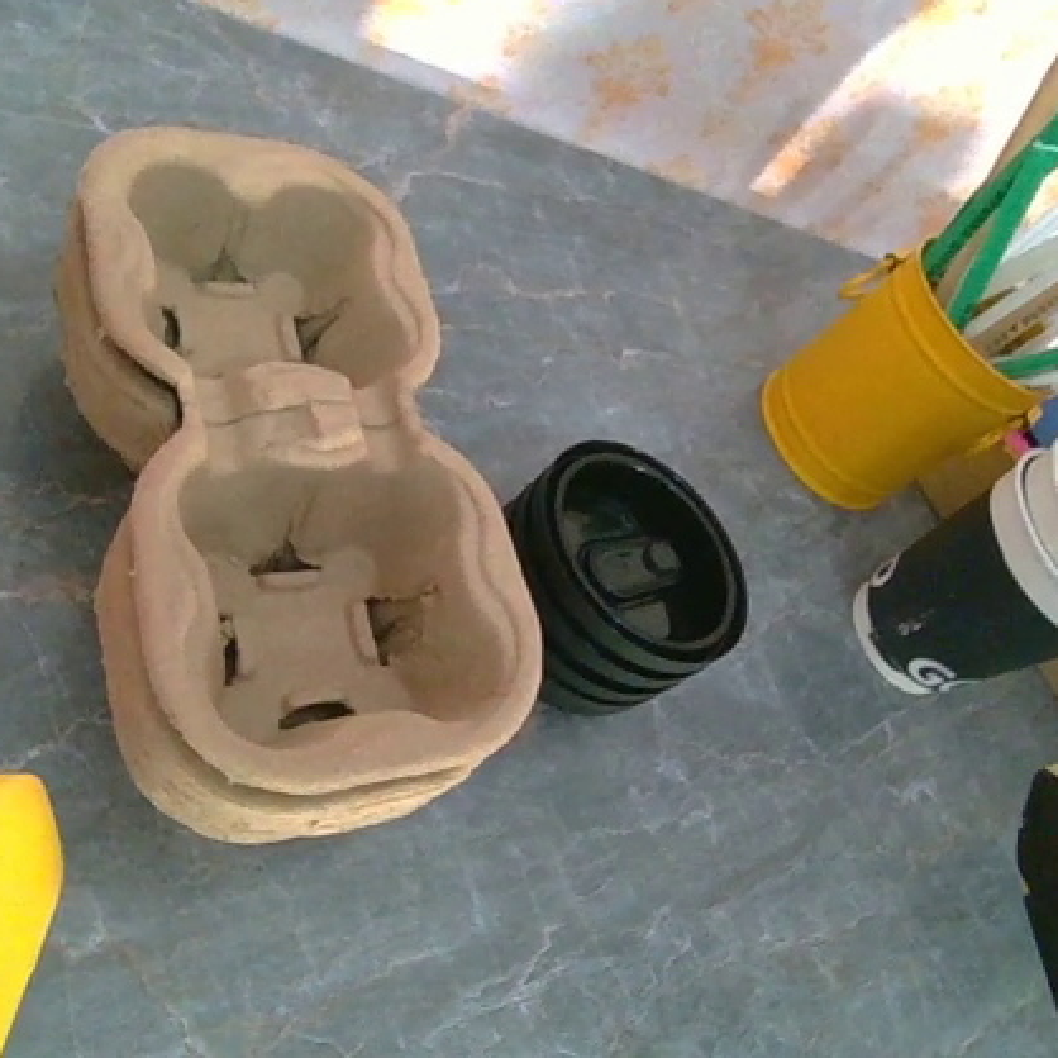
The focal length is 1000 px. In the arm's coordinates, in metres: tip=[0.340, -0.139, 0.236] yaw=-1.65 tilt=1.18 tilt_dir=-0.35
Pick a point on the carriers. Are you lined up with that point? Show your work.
Carriers: at (289, 527)
Going straight down, the gripper lands at: (67, 1056)
Offset right in the picture: about 0.018 m
Offset up in the picture: about 0.130 m
Picture right, in the arm's axes = (cos(yaw), sin(yaw)) = (cos(-1.65), sin(-1.65)) = (-0.079, -0.997)
Picture up, in the arm's axes = (-sin(yaw), cos(yaw)) = (0.997, -0.079)
Move = offset right * picture right + offset up * picture up = 0.018 * (-0.079, -0.997) + 0.130 * (0.997, -0.079) = (0.128, -0.028) m
Target = tip + move = (0.340, -0.139) + (0.128, -0.028) = (0.468, -0.167) m
Length of the move = sqrt(0.128^2 + (-0.028)^2) = 0.131 m
Lined up (within 0.02 m)? 0.131 >= 0.02, so no
